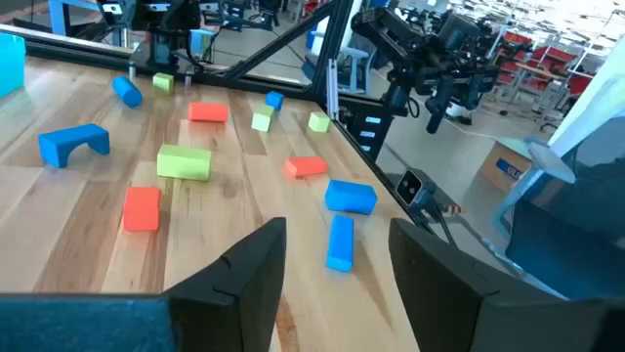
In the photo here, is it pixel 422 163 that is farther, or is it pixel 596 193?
pixel 422 163

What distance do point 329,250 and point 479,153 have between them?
12.980 feet

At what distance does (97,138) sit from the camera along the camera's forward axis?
375mm

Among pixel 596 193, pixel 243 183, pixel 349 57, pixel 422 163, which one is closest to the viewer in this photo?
pixel 243 183

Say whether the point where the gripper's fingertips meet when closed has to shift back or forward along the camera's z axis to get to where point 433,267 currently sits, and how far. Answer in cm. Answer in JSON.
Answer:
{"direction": "back", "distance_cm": 3.1}

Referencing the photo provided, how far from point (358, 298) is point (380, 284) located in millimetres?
36

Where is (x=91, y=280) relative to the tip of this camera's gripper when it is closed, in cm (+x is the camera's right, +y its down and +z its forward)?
(-18.9, 6.2, 14.1)

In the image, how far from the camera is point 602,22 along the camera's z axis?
3.680 metres

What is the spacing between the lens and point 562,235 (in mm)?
1289

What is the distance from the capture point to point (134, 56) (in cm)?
67.2

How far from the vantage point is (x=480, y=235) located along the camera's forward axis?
2229 mm

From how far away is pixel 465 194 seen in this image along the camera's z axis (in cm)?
273.3

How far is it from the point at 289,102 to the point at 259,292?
72.3cm

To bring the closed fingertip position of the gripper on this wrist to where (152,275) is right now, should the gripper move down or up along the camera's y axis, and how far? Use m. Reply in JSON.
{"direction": "down", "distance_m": 0.063}

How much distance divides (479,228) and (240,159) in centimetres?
228.6

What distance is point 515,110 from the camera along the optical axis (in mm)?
4441

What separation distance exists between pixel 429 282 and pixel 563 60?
5.213 meters

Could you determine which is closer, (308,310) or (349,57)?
(308,310)

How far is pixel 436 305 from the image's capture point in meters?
0.077

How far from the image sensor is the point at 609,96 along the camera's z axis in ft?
4.176

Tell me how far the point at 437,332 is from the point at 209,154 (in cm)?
37.3

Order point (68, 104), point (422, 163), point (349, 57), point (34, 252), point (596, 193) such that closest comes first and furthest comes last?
1. point (34, 252)
2. point (68, 104)
3. point (596, 193)
4. point (349, 57)
5. point (422, 163)

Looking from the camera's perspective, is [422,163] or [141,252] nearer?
[141,252]

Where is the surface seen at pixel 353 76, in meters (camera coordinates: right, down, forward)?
(0.300, -0.800, 2.475)

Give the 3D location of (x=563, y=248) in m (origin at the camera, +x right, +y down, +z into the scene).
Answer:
(0.951, 0.266, 1.193)

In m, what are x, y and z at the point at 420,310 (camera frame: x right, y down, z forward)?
(0.029, 0.036, 0.085)

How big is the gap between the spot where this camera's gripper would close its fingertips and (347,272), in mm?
238
